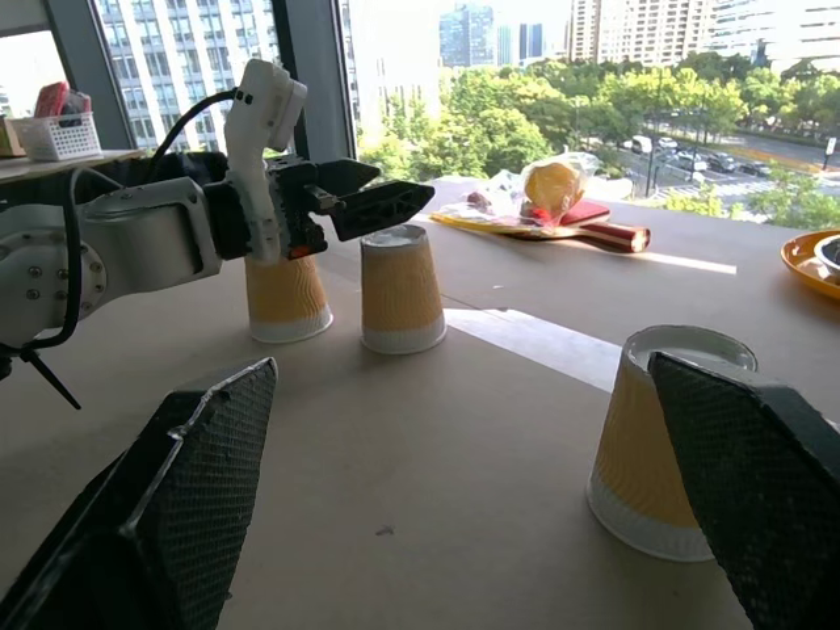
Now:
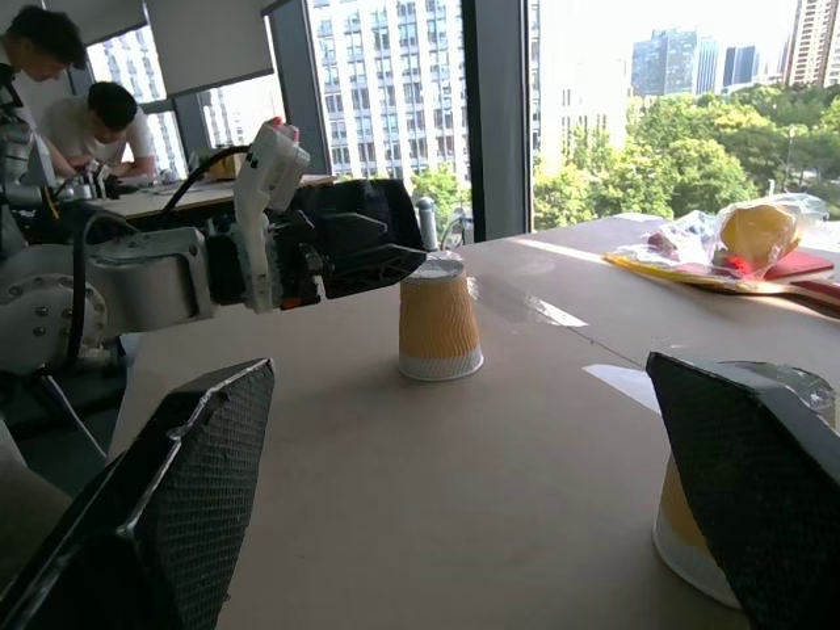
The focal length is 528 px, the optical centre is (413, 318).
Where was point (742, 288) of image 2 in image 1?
[544, 233]
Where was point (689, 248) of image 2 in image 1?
[501, 203]
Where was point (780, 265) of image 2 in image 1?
[571, 213]
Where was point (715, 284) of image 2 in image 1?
[524, 232]
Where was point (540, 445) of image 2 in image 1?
[392, 385]
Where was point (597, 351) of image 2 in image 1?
hidden
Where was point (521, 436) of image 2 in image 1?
[374, 380]
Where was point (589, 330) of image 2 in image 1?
hidden
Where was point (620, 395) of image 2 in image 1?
[456, 333]
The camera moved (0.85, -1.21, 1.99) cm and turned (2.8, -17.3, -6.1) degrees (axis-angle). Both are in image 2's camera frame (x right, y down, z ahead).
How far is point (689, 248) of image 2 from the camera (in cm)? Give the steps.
Match in image 1: (501, 203)
Lens distortion: small
Corrected for the turn = (501, 203) rotated by (-2.8, 17.3, 6.1) degrees = (689, 239)
Parallax in y = 239 - 248 = -9 px, too small to triangulate
Estimated depth: about 61.1 cm
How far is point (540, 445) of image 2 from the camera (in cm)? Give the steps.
Match in image 1: (392, 385)
Lens distortion: small
Corrected for the turn = (392, 385) rotated by (-2.8, 17.3, 6.1) degrees = (546, 420)
Parallax in y = 420 - 445 = -25 px
Pixels from centre = 420 - 318 = 102 px
Depth = (focal length * move down - pixels from centre * move ahead) / parallax = (528 * (-1.21) - 102 * 1.99) / (-25) = (-638.88 - 202.98) / (-25) = -841.86 / (-25) = 33.7 cm
